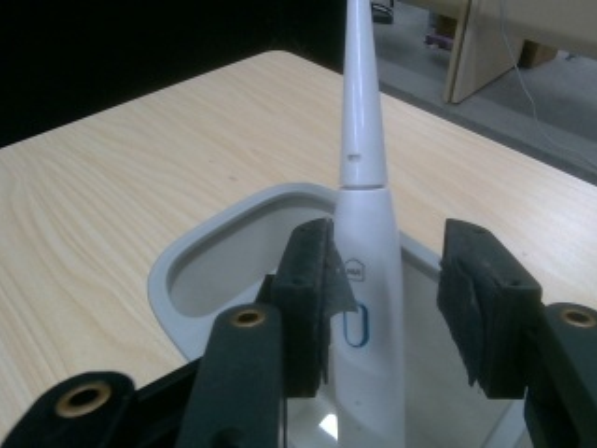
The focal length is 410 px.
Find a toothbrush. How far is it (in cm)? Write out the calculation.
Pixel: (368, 329)
Endpoints: (334, 224), (393, 223)
Apparent size = sqrt((393 - 334)^2 + (224 - 223)^2) = 59 px
Real size: about 1.6 cm
Depth = focal length * real size / apparent size = 410 * 1.6 / 59 = 11.1 cm
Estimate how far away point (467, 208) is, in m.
0.32
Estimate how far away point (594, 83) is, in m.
1.94
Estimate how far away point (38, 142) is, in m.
0.37
